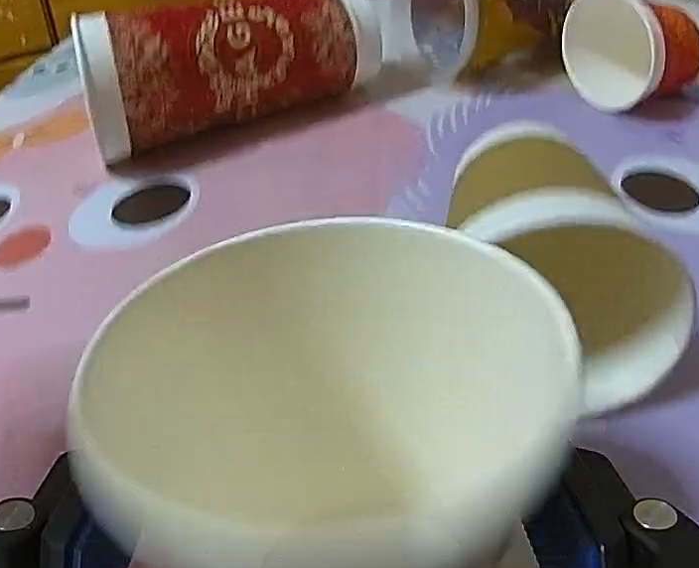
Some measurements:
Between point (10, 10) and point (404, 127), the nearer to the camera turns out to be point (404, 127).
Between point (356, 364) and point (623, 440), the nearer to the camera turns out to be point (356, 364).
The camera is separated from point (392, 326) by 11.9 centimetres.
The picture puts point (454, 265) at a depth of 11.2 centimetres.
Seen from the camera, point (143, 342) lies at a depth of 11.6 centimetres.
The distance separating point (454, 265) and point (623, 440) is roughly 12.0 centimetres.
